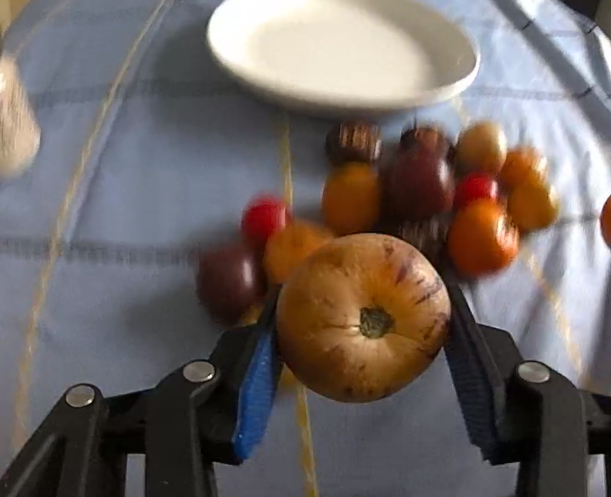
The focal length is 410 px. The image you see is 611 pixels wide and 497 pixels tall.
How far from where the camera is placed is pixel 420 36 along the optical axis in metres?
0.38

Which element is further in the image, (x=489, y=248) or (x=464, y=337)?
(x=489, y=248)

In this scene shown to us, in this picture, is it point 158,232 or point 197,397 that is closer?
point 197,397

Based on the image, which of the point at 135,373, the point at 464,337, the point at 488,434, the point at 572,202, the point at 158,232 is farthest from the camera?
the point at 572,202

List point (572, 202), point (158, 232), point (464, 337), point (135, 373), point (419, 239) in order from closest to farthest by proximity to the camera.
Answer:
point (464, 337)
point (135, 373)
point (419, 239)
point (158, 232)
point (572, 202)

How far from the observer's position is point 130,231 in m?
0.24

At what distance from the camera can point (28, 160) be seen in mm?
265

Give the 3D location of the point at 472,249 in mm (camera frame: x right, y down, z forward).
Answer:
(92, 2, 212)

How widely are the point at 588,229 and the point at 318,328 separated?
268mm

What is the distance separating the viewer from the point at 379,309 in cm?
9.9

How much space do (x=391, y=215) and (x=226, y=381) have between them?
171 millimetres

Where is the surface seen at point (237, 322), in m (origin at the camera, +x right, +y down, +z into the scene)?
(-0.034, 0.037, 0.200)

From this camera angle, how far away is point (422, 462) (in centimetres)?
16.7

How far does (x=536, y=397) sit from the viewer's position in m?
0.07

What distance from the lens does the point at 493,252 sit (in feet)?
0.68

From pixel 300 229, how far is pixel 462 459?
138 millimetres

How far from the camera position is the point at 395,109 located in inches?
10.93

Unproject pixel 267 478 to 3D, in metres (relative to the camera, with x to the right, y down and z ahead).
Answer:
(-0.020, 0.105, 0.165)

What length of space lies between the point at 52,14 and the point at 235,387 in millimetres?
565

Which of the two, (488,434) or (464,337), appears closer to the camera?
(488,434)

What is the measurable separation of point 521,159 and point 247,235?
0.647 ft

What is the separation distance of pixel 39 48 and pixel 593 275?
0.58 m

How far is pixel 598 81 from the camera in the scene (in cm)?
38.5
